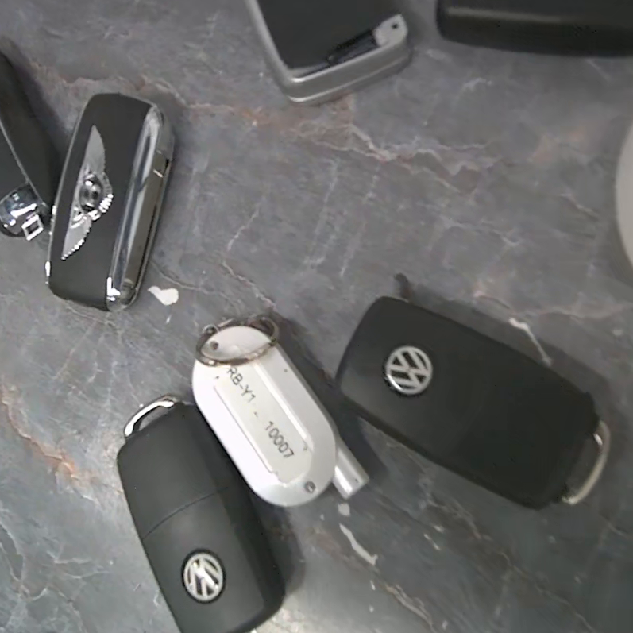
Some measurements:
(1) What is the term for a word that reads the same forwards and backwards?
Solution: Such a word is called a palindrome.
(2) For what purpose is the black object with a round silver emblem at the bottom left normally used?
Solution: Locking, unlocking and starting a car.
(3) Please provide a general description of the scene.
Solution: Several dark key fobs, some with silver emblems and metal loops, lie on a grey, marble-patterned surface. A white tag with printed text and a metal ring rests among them. Other objects are partly visible at the edges of the view.
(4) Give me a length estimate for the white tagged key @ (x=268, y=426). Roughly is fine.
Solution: approximately 0.06 m
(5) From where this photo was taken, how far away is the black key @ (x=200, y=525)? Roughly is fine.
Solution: approximately 0.15 m
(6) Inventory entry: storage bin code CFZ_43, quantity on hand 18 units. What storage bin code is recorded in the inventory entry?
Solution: The recorded storage bin code is CFZ_43.
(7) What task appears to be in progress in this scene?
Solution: The task appears to involve picking up or sorting key fobs laid out on a surface.
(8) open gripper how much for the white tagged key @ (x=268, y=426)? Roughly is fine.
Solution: approximately 0.03 m
